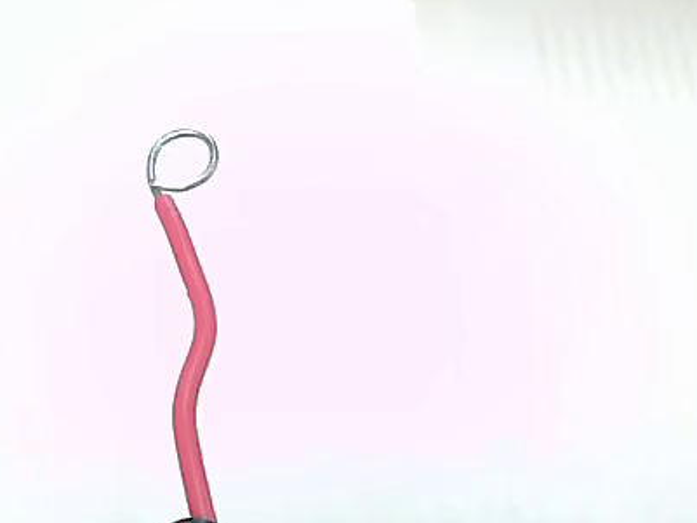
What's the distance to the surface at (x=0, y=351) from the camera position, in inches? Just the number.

9.7

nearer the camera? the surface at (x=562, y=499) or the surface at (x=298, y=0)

surface at (x=562, y=499)

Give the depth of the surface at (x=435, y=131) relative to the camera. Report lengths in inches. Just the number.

10.8

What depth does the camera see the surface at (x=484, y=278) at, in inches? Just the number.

10.2

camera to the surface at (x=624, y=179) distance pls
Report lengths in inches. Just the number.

10.7

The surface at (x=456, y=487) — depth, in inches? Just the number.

9.3

